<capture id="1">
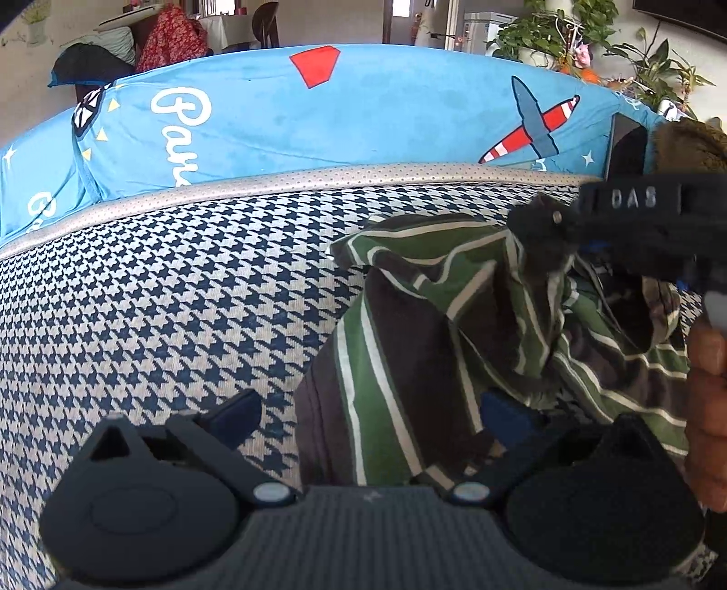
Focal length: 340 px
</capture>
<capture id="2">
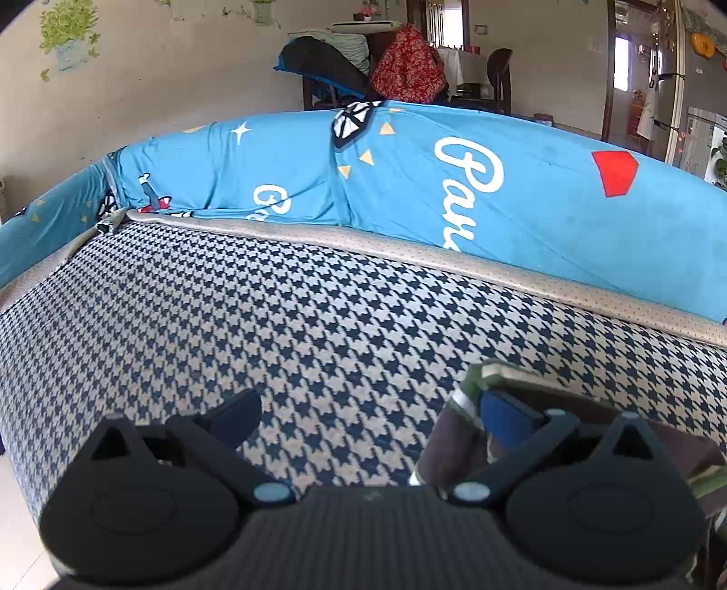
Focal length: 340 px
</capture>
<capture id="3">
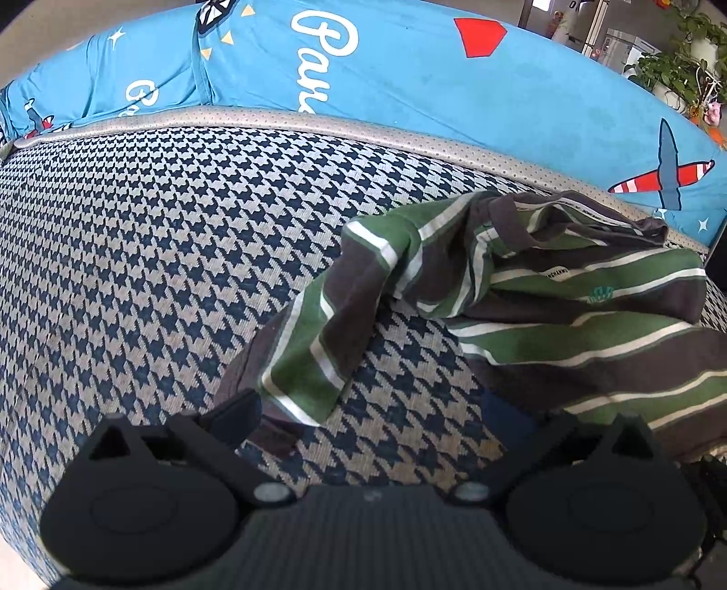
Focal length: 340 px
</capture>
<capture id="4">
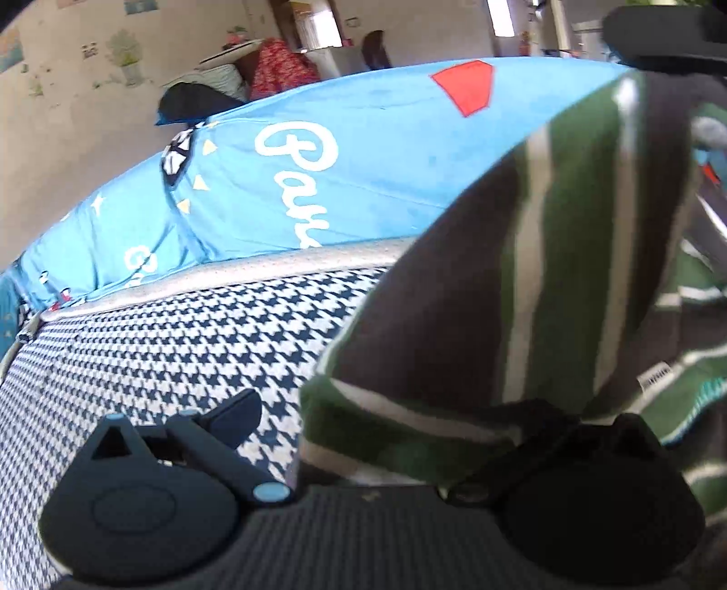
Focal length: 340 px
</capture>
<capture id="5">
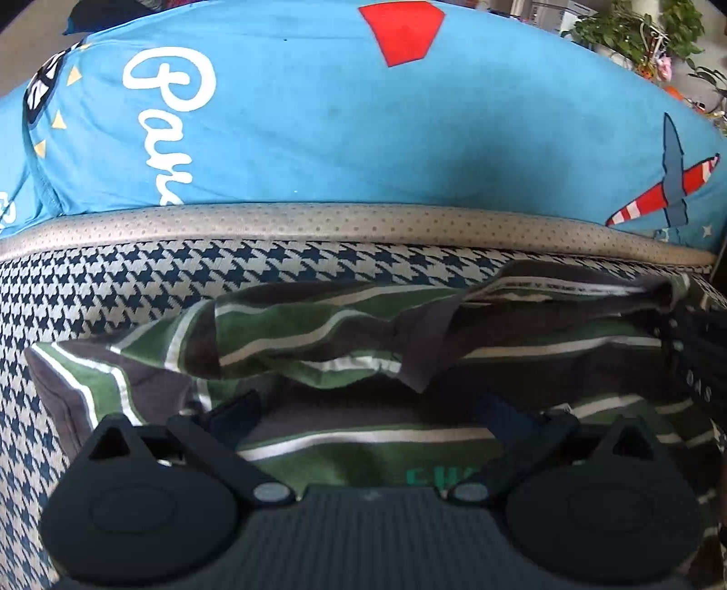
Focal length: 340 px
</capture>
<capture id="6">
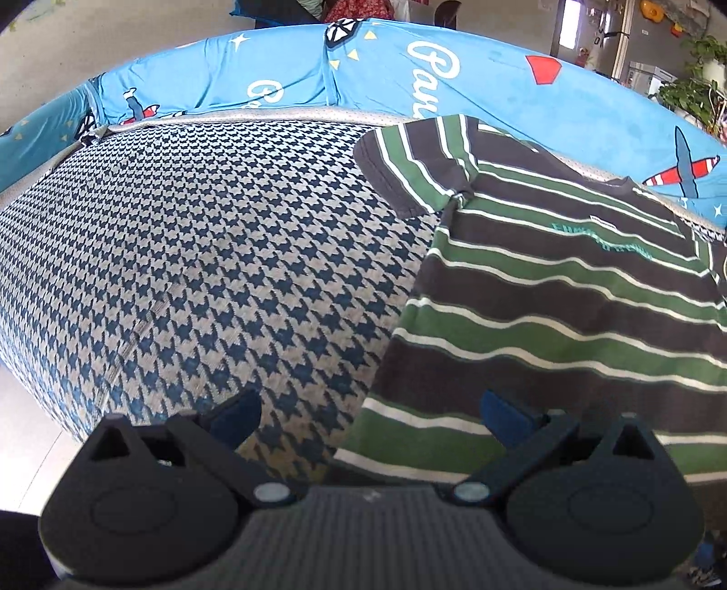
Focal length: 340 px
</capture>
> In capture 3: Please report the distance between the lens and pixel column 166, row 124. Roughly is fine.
34 cm
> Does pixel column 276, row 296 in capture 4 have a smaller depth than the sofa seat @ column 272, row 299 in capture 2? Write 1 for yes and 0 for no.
1
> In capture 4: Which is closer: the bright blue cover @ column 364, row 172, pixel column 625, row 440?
Pixel column 625, row 440
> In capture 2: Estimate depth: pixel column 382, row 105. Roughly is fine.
39 cm
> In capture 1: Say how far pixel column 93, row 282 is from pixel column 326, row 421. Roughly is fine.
30 cm
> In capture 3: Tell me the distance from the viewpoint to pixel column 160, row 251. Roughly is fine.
24 cm
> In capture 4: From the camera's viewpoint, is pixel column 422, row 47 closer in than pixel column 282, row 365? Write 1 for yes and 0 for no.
0
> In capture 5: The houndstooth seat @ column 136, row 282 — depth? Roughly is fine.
20 cm
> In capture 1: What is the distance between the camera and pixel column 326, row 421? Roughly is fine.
19 cm
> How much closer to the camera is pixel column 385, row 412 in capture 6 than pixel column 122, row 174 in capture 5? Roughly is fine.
3 cm
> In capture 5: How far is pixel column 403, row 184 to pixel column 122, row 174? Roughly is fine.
23 cm
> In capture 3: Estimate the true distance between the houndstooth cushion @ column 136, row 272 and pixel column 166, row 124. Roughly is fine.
26 cm
